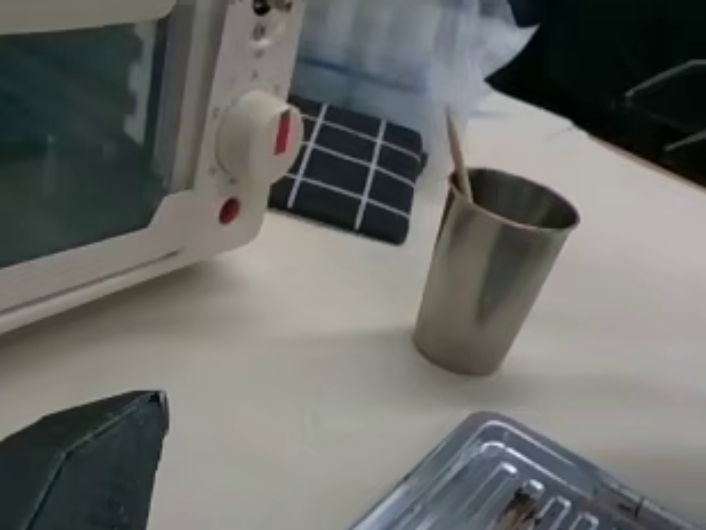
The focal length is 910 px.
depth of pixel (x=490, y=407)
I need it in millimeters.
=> Estimated at 404mm.
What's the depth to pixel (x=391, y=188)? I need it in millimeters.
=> The camera is 561mm from pixel (x=391, y=188).
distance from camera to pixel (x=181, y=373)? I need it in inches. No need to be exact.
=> Looks like 14in.
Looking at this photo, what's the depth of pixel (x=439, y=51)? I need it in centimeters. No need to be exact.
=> Maybe 65cm.
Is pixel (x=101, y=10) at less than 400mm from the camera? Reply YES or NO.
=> YES
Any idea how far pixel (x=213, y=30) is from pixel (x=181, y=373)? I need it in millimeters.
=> Roughly 133mm in a straight line.
